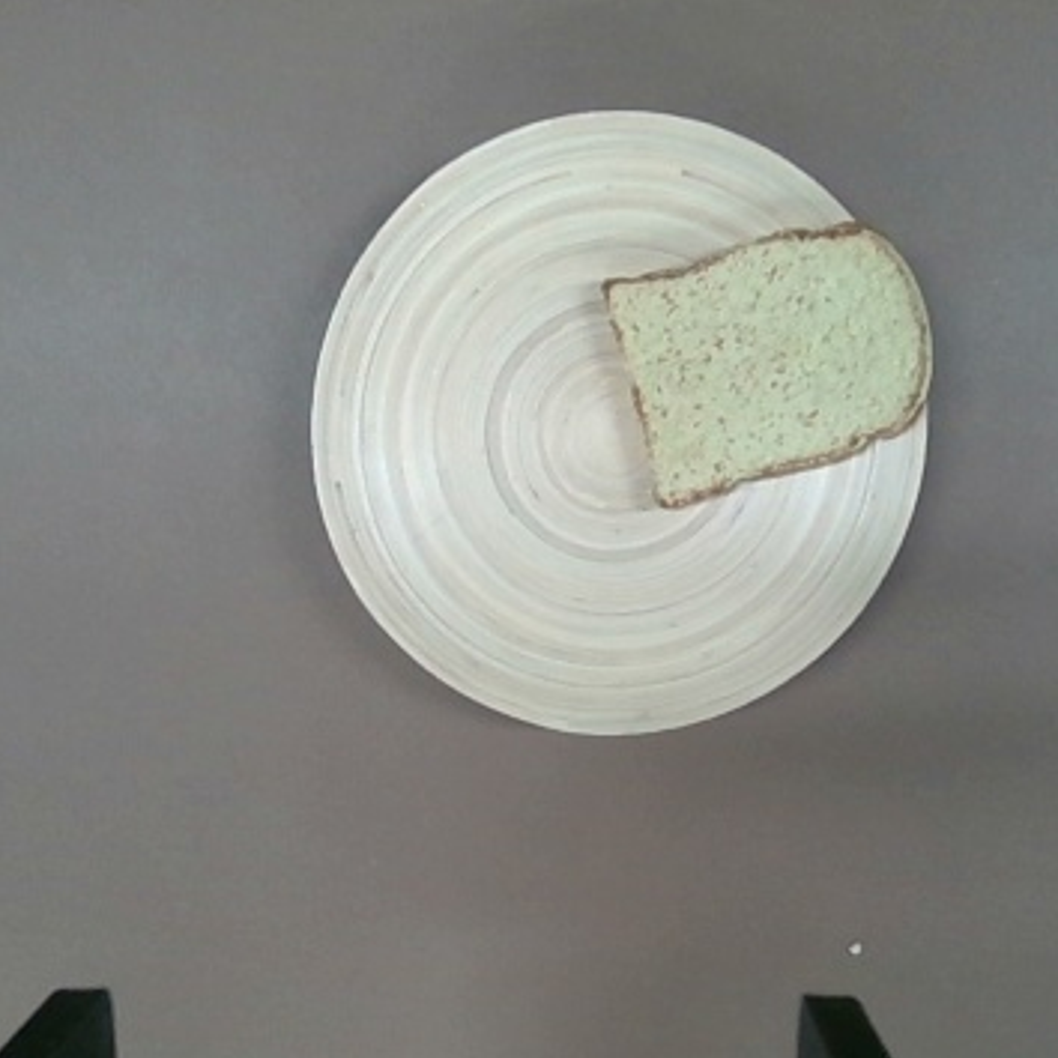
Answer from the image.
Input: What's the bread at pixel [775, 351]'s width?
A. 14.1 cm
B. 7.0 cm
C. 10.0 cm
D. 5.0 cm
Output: A
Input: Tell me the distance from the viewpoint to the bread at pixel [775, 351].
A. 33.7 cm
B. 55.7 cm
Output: B
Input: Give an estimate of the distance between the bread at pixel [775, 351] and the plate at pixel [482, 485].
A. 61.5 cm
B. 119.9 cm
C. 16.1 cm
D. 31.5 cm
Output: C
